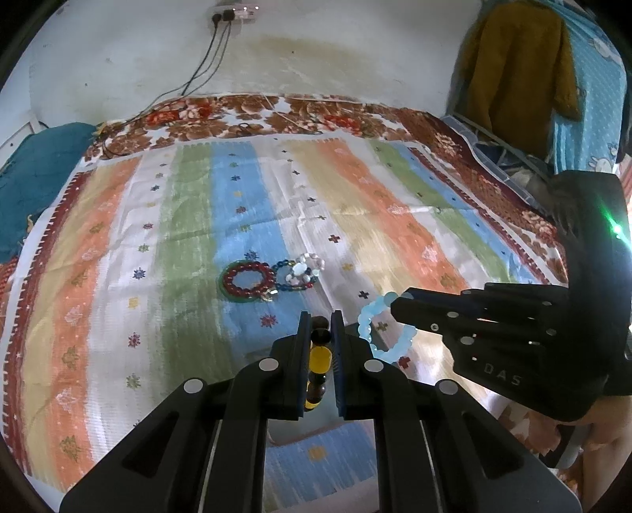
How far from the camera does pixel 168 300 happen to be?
0.941ft

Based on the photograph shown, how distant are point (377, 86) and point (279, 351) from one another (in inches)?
47.80

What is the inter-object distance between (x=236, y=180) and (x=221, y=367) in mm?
399

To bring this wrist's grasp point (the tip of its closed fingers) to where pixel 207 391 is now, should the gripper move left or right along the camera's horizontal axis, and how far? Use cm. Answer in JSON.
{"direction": "left", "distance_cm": 3.4}

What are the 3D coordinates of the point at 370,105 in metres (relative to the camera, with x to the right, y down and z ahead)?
(0.234, -0.728, 0.954)

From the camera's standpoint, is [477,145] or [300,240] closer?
[300,240]

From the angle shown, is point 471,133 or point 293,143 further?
point 471,133

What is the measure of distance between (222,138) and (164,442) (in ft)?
2.549

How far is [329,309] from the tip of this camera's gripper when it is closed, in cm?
20.4

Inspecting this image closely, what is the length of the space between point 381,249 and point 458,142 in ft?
3.246

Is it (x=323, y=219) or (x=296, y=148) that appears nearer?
(x=323, y=219)

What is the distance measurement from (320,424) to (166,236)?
376 mm

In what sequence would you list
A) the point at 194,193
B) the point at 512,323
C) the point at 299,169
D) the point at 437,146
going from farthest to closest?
the point at 437,146 → the point at 299,169 → the point at 194,193 → the point at 512,323

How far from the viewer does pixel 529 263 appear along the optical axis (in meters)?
0.512

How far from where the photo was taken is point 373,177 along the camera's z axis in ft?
2.050

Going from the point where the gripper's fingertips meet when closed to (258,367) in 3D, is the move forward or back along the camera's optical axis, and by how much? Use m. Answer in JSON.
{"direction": "back", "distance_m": 0.058}

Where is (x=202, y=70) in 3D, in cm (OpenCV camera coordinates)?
(-44.5, -72.0, 62.1)

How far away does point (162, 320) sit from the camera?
0.864ft

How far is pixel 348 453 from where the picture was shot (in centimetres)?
19.9

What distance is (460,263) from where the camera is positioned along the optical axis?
0.452 metres

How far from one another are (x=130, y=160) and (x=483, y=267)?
97.9cm

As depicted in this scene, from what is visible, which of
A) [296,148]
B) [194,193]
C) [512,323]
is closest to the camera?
[512,323]

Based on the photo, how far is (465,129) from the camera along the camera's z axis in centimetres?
99.1

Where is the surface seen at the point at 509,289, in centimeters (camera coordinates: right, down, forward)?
(13.7, 2.0, 13.6)

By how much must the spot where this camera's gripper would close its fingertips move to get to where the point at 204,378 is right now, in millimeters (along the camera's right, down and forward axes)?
(-132, 100, 101)

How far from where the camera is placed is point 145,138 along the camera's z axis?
1.886 ft

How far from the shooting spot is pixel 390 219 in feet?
1.623
